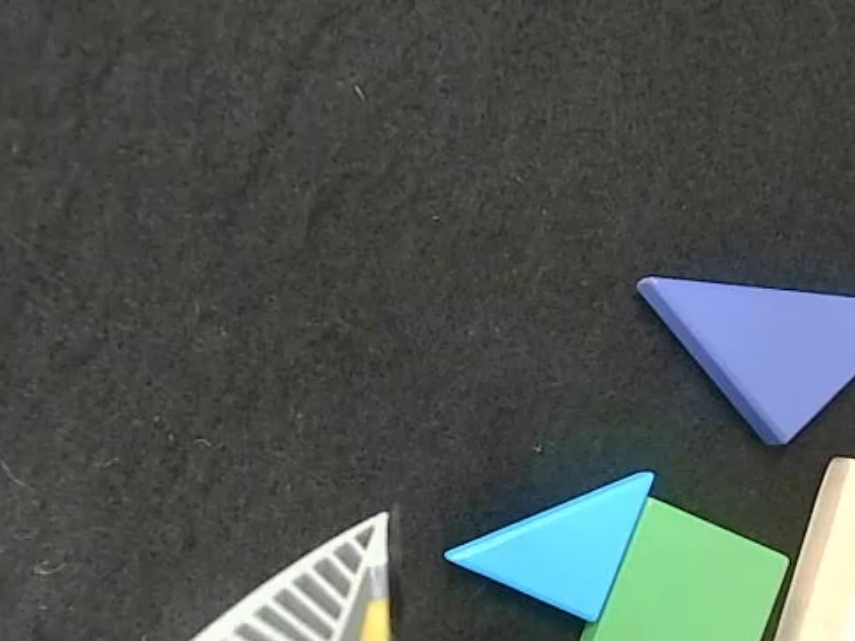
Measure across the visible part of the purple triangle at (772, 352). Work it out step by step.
Real size ~ 3.3 cm
Opposite edges: (764, 441), (779, 289)
Apparent size = sqrt((779 - 764)**2 + (441 - 289)**2) = 153 px
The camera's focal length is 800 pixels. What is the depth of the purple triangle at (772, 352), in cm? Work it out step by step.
Depth = focal length * real size / apparent size = 800 * 3.3 / 153 = 17.3 cm
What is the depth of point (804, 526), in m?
0.181
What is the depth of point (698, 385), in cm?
17.9
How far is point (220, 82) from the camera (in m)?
0.166
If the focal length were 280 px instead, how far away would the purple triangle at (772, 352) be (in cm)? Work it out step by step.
Depth = focal length * real size / apparent size = 280 * 3.3 / 153 = 6.0 cm
